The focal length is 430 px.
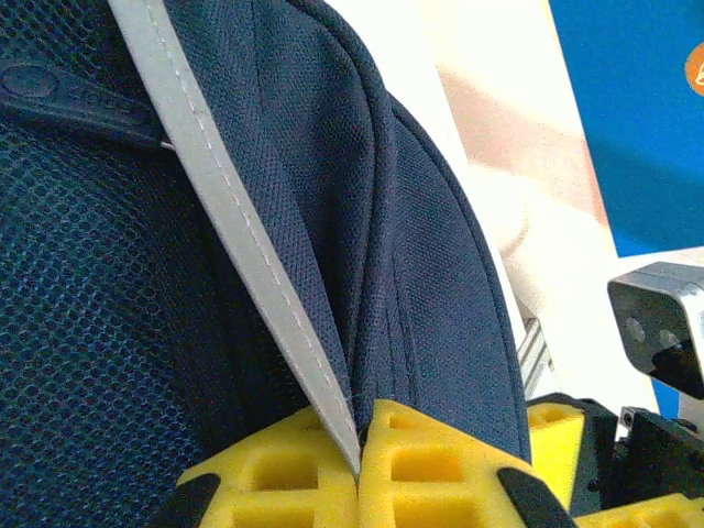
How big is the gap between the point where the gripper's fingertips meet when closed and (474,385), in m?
0.040

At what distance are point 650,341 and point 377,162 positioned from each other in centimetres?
14.6

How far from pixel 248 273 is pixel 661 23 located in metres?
0.564

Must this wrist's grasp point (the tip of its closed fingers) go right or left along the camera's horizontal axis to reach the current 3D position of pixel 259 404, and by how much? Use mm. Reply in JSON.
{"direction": "left", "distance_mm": 21}

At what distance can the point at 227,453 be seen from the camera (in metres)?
0.070

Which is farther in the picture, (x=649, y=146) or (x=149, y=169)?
(x=649, y=146)

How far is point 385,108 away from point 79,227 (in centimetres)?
7.0

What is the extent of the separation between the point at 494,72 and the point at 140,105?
0.554 m

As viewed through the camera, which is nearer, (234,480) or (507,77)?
(234,480)

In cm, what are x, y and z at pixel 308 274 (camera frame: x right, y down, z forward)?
(-0.8, 0.2, 7.9)

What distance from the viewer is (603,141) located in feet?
1.685

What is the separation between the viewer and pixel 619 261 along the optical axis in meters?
0.557

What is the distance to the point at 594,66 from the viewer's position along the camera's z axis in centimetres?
48.9

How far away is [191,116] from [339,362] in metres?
0.047

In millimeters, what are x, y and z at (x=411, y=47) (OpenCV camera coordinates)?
(68, -247, 494)

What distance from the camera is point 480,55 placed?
54.9 cm

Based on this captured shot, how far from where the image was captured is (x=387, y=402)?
8.9cm

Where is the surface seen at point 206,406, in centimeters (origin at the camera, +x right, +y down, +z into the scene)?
(-3.0, 3.0, 8.9)

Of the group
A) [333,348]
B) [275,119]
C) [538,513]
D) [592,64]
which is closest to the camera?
[538,513]

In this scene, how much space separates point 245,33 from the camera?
9.6 centimetres

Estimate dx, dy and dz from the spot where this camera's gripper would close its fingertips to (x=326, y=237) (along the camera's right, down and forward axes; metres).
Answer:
(-0.007, -0.041, 0.002)

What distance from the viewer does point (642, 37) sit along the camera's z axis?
457mm

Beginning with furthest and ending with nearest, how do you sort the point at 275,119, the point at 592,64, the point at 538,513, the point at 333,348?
the point at 592,64, the point at 275,119, the point at 333,348, the point at 538,513

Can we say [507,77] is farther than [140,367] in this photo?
Yes

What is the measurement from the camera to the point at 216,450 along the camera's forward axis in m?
0.089

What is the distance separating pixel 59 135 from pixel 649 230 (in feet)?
1.997

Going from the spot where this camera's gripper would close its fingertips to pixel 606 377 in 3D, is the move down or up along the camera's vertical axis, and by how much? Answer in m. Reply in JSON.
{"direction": "down", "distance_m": 0.134}
